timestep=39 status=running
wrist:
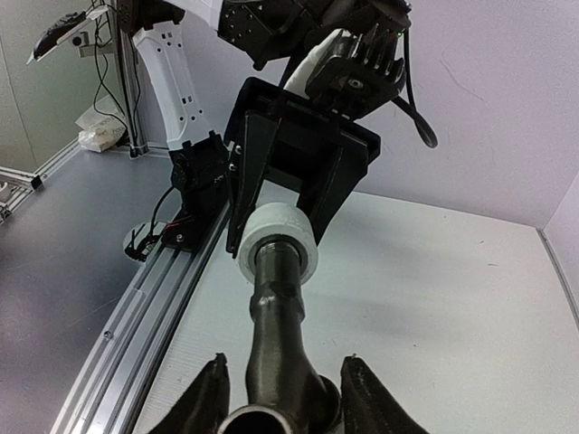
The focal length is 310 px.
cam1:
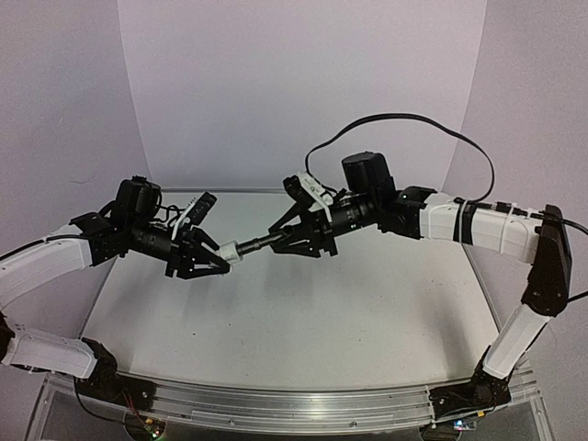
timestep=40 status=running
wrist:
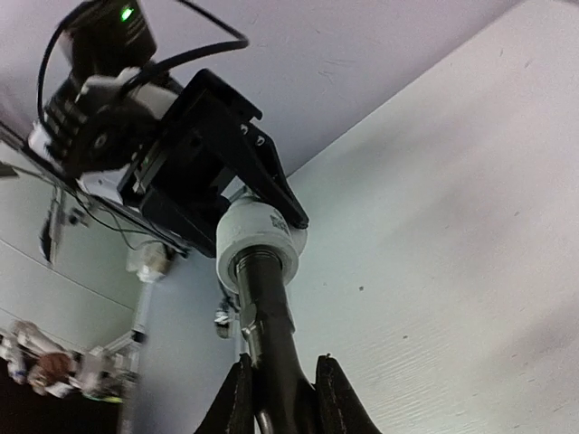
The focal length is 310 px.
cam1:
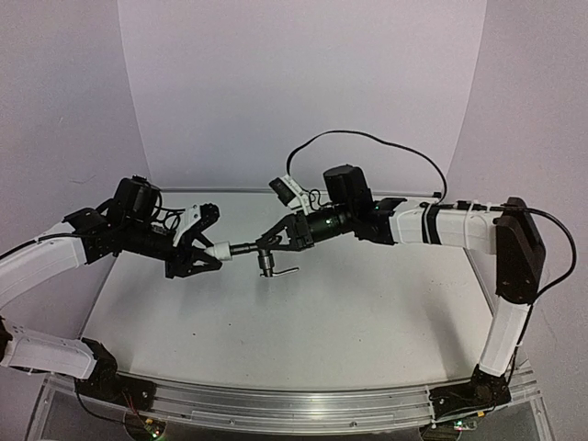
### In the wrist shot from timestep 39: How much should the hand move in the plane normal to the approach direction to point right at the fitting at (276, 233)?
Move 5 mm left and 19 mm up.

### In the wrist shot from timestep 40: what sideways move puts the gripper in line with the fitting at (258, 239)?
Around 13 mm left.

